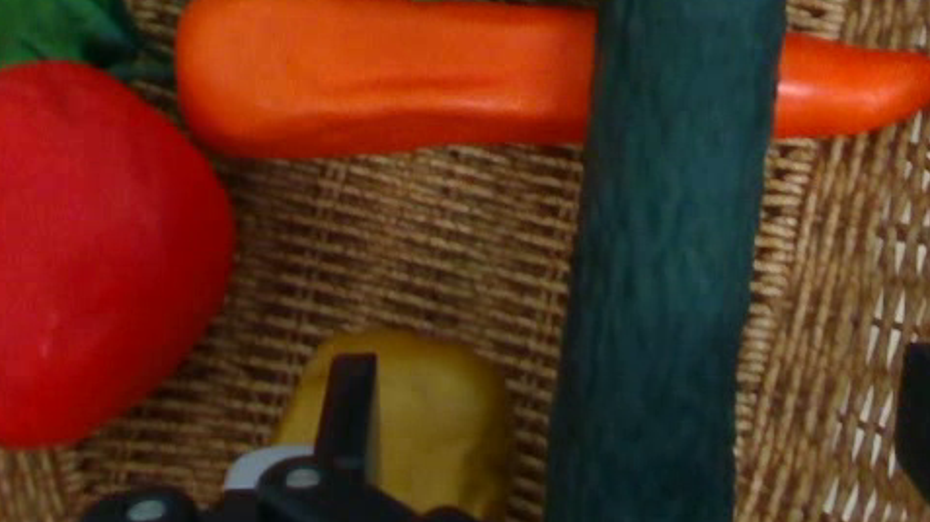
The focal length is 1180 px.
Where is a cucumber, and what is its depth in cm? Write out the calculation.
Position in the image: (677, 176)
Opposite edges: (586, 166), (763, 185)
Span in pixels = sqrt((763 - 586)^2 + (185 - 166)^2) = 178 px
Real span: about 3.4 cm
Distance from the camera = focal length * real span / span in pixels = 1180 * 3.4 / 178 = 22.5 cm
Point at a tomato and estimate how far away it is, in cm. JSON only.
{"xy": [34, 252], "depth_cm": 23.4}
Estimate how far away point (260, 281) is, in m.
0.296
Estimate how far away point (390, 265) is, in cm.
29.4
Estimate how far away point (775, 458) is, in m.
0.279
